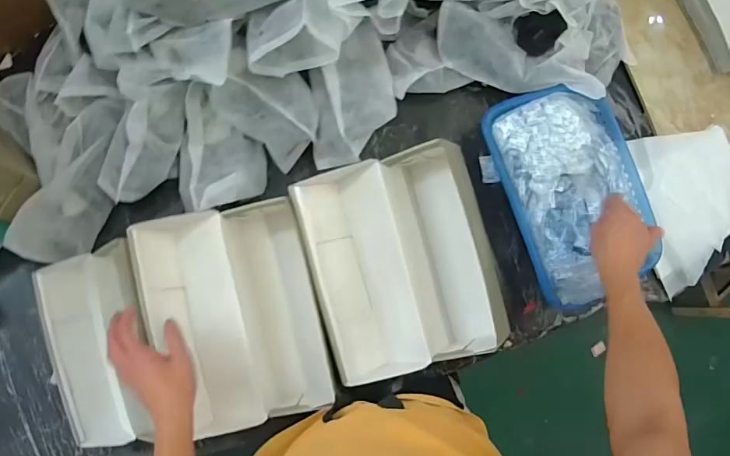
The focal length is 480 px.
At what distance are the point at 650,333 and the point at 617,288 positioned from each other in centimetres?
8.3

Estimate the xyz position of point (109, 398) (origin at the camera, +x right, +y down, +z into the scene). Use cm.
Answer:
(-44.0, 28.7, 69.9)

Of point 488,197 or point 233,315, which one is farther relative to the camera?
point 488,197

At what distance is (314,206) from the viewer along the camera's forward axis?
72.2cm

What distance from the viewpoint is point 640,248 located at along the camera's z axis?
571 millimetres

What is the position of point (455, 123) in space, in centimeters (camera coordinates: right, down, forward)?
(15.1, -17.7, 78.2)

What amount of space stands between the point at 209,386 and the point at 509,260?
519 millimetres

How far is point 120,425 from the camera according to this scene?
0.696 m

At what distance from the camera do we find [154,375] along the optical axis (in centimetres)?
50.2

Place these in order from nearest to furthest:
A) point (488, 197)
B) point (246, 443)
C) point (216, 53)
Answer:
point (216, 53) → point (246, 443) → point (488, 197)

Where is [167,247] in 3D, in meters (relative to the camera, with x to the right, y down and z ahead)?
(-0.305, 0.027, 0.693)

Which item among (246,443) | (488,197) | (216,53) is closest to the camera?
(216,53)

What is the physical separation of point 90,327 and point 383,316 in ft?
1.626

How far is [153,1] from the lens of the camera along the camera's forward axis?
0.549 m

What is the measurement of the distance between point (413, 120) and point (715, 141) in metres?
0.617

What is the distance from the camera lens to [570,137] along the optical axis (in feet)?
2.208

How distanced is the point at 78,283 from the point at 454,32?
75.0cm

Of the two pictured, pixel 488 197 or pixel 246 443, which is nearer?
pixel 246 443

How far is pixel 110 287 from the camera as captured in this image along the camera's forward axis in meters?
0.698

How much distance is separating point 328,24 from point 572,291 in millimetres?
539

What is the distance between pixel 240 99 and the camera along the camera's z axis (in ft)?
2.233

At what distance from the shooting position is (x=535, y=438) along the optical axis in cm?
143.3
